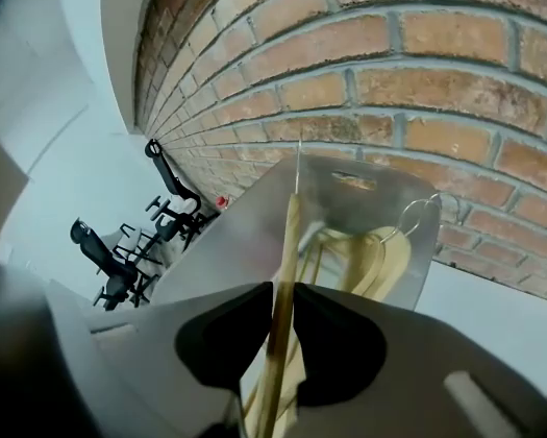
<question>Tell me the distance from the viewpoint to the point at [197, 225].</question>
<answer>1901 millimetres</answer>
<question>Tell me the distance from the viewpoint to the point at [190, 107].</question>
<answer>415 millimetres</answer>
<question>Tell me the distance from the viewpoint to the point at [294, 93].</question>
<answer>195 millimetres</answer>
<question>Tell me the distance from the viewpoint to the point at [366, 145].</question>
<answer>191 millimetres</answer>
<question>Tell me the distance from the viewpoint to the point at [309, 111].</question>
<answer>206 millimetres</answer>
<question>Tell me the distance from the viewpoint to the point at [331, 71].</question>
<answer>138 millimetres</answer>
